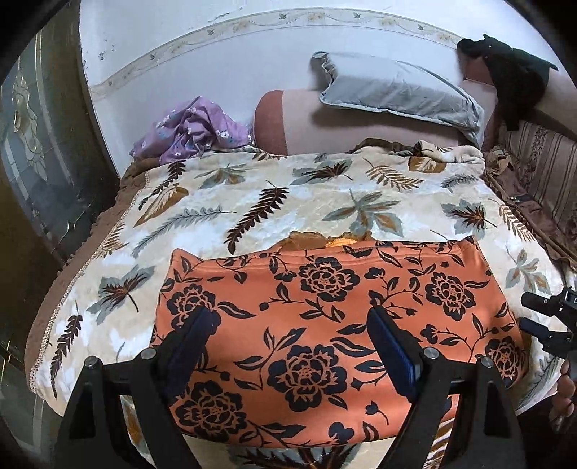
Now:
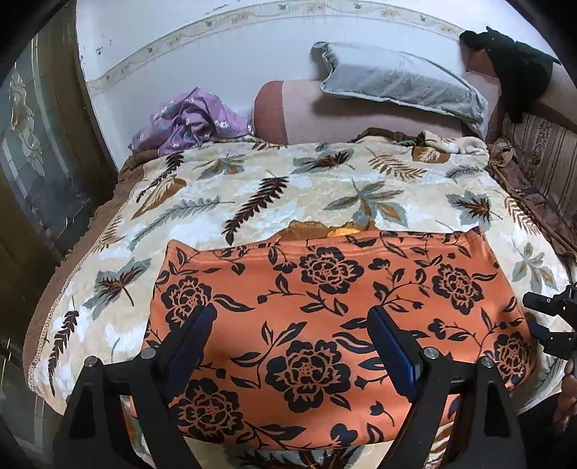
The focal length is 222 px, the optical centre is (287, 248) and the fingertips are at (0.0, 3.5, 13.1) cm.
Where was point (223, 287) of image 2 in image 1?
[227, 295]
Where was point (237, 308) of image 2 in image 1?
[240, 315]
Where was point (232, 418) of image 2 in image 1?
[236, 418]
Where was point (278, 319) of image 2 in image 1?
[279, 325]
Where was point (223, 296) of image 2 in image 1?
[226, 303]
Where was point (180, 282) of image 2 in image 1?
[185, 289]
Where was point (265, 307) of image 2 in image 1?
[267, 314]
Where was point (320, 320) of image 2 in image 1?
[318, 326]
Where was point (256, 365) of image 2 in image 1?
[259, 368]
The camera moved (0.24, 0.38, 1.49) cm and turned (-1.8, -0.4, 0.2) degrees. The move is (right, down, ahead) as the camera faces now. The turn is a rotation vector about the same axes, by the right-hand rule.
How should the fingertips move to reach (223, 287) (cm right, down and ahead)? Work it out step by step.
In image 1: (227, 295)
Lens distortion: small
Without the rotation = (227, 295) rotated by (1.8, 0.4, -0.2) degrees = (229, 288)
Disparity in x = 229 − 223 = 6 px, too small to triangulate
Depth ≈ 24.4 cm
Right of the camera ≈ -7.3 cm
Down from the camera ≈ 4.5 cm
From the fingertips = (right, down, depth) − fingertips = (-7.3, 4.5, 24.4) − (0.0, 3.5, 13.1) = (-7.3, 1.0, 11.3) cm
Would the fingertips close on that exact spot? no
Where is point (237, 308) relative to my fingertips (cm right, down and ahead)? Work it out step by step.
In image 1: (240, 315)
Lens distortion: small
Without the rotation = (240, 315) rotated by (1.8, 0.4, -0.2) degrees = (242, 308)
Disparity in x = 242 − 237 = 5 px, too small to triangulate
Depth ≈ 22.3 cm
Right of the camera ≈ -5.3 cm
Down from the camera ≈ 6.4 cm
From the fingertips = (right, down, depth) − fingertips = (-5.3, 6.4, 22.3) − (0.0, 3.5, 13.1) = (-5.3, 2.9, 9.2) cm
Would the fingertips close on that exact spot? no
